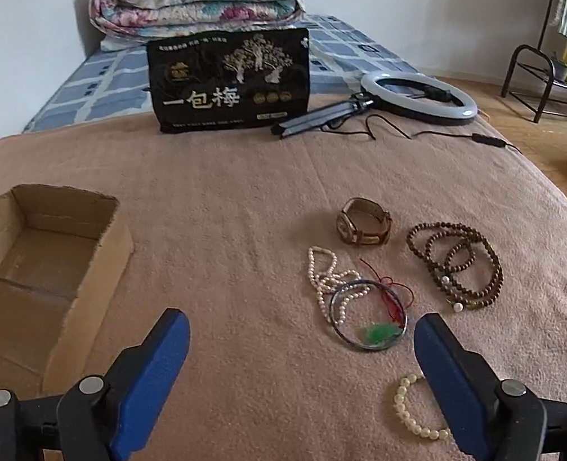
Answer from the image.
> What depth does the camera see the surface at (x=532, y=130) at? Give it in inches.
54.9 inches.
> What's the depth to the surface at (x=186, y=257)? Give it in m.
0.333 meters.
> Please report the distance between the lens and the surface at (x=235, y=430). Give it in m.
0.219 meters.
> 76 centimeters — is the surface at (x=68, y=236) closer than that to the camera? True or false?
True.
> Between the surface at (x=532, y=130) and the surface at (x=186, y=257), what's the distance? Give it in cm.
181.5 centimeters.
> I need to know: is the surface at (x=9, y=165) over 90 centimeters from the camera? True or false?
False.
